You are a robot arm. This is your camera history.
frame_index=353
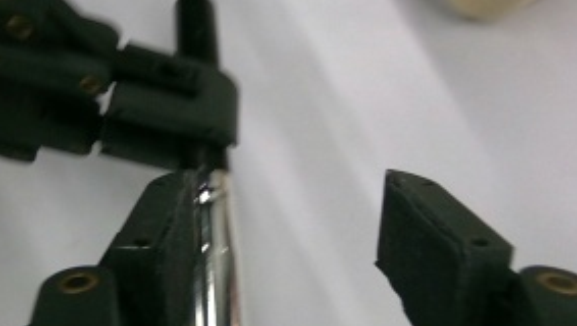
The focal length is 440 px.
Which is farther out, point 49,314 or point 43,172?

point 43,172

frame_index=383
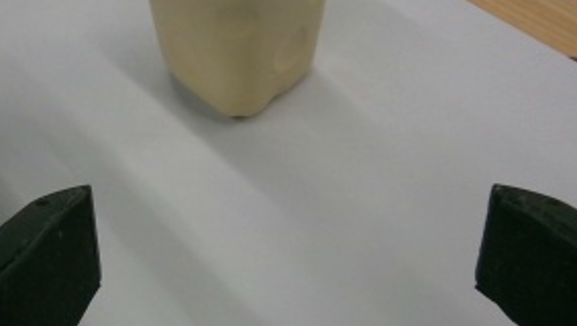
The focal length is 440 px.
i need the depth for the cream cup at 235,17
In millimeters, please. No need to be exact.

about 209 mm

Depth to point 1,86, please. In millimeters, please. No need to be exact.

about 284 mm

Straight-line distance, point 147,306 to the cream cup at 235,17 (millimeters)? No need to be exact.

about 150 mm

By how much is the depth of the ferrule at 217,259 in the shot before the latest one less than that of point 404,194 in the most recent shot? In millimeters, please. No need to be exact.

151 mm

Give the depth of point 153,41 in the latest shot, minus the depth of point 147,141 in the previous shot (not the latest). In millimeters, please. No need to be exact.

167 mm

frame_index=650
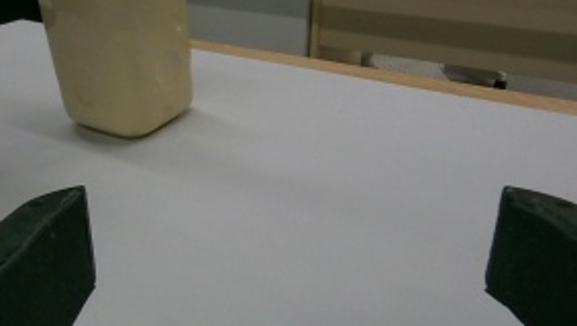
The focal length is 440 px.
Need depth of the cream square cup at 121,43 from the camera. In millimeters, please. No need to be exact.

about 279 mm

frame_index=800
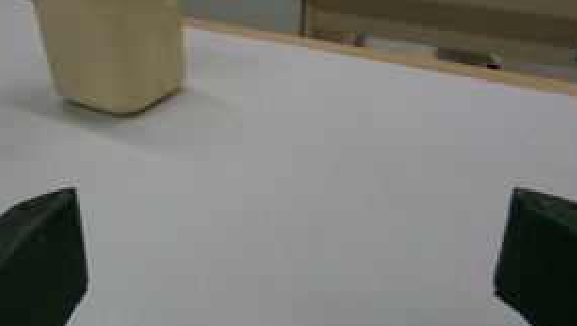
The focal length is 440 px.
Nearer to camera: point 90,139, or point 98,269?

point 98,269

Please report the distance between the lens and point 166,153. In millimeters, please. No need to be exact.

about 275 mm

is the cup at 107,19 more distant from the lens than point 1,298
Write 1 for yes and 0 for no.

1

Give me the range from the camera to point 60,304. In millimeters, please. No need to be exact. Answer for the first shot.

about 59 mm

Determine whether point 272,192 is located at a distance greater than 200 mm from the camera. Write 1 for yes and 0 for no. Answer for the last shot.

1

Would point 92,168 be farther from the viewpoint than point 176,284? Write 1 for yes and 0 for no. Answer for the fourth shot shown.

1

